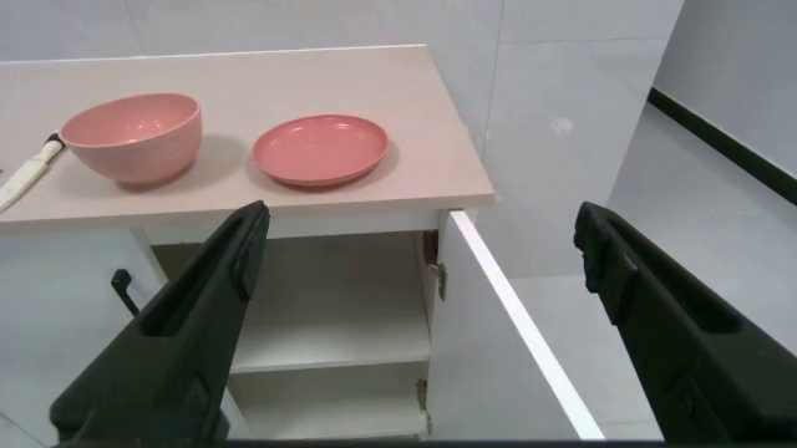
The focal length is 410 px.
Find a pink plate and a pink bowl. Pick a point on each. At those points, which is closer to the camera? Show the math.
Pink plate: pixel (321, 149), depth ≈ 53.8 cm
Pink bowl: pixel (145, 153), depth ≈ 42.9 cm
Comparison: 42.9 < 53.8
Answer: pink bowl
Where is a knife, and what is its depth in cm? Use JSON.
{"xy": [31, 169], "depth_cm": 50.6}
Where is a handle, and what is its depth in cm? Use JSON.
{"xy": [120, 280], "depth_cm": 50.3}
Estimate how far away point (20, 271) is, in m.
0.500
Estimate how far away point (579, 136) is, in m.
1.100
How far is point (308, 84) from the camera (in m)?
0.734
